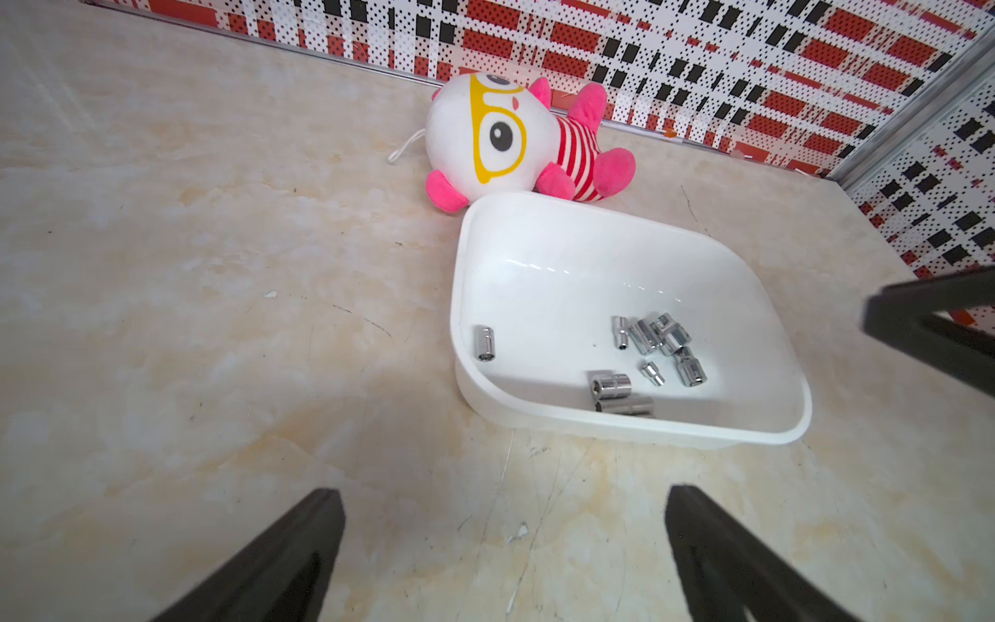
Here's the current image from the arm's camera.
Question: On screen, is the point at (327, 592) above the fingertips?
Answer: Nope

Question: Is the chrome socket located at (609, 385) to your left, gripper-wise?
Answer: Nope

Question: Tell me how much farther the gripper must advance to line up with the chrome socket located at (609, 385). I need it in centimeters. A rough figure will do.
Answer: 15cm

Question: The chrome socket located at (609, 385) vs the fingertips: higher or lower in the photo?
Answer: Higher

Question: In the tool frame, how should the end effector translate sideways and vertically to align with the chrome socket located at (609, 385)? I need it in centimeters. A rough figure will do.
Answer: 8cm right / 8cm down

